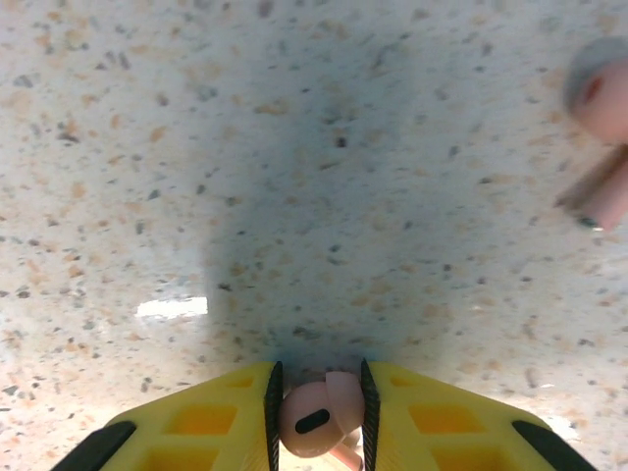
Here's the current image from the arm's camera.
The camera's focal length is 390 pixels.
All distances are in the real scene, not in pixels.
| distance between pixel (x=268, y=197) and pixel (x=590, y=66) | 2.5 in |
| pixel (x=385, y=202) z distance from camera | 3.1 in |
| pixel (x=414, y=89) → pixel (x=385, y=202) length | 0.9 in |
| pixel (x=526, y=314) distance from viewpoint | 3.4 in |
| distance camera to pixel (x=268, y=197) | 3.1 in |
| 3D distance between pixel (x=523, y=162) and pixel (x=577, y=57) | 0.8 in |
